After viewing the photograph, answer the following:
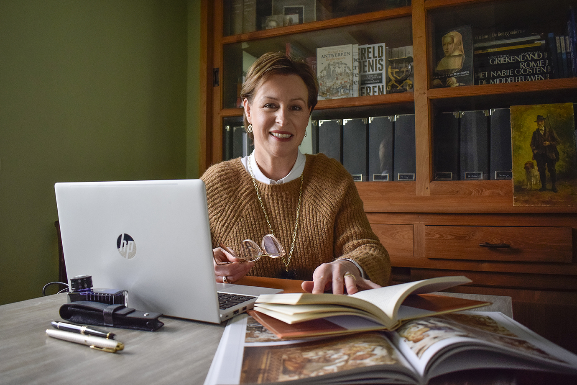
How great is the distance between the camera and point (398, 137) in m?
1.83

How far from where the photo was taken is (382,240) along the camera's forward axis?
5.69 feet

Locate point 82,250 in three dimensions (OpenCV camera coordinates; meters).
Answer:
(-0.38, 0.11, 0.74)

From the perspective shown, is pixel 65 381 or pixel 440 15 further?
pixel 440 15

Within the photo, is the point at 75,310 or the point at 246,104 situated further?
the point at 246,104

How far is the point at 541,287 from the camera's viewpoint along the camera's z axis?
1508mm

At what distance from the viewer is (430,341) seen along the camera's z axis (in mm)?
450

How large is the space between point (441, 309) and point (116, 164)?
181 centimetres

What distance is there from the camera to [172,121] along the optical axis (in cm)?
239

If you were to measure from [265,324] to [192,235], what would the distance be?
0.16 metres

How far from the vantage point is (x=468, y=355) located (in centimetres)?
46

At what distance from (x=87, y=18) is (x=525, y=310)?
7.20ft

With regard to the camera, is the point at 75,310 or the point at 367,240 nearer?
the point at 75,310

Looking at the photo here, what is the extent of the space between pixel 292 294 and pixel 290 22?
1825 millimetres

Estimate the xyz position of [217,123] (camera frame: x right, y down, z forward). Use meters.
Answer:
(-0.39, -0.38, 2.20)

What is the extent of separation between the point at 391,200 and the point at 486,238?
0.41 meters

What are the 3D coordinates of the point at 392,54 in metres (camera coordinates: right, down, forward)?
(0.48, -0.64, 1.89)

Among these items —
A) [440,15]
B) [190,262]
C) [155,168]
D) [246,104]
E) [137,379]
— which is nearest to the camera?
[137,379]

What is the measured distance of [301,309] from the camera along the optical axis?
0.51 metres

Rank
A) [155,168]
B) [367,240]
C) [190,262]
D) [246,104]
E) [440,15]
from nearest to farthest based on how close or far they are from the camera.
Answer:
[190,262] < [367,240] < [246,104] < [440,15] < [155,168]

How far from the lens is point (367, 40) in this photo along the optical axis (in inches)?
76.3

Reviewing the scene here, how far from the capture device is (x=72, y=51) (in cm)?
175

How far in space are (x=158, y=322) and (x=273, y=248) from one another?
379 millimetres
